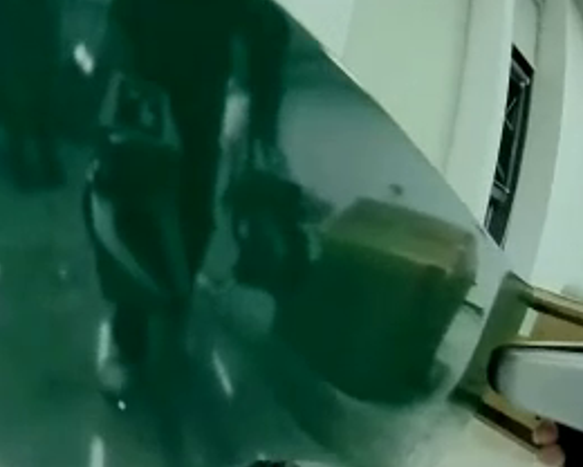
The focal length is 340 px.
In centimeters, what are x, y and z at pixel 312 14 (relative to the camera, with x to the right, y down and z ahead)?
(6.7, -63.6, 93.1)

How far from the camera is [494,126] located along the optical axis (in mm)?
1368

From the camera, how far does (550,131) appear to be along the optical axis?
5.937 ft

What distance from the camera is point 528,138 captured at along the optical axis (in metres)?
1.918

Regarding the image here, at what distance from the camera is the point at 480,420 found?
3.388 ft

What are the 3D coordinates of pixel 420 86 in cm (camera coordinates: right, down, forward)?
(52.9, -61.6, 135.5)

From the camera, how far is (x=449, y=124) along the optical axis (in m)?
1.476

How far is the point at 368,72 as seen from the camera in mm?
1212

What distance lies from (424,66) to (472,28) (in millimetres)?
442

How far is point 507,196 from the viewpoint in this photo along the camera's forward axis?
1957 mm

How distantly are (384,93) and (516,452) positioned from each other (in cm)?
133.1

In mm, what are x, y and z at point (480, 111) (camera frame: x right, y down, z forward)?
(825, -555, 1401)

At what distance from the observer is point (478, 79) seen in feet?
4.671

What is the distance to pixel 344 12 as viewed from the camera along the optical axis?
98.0cm
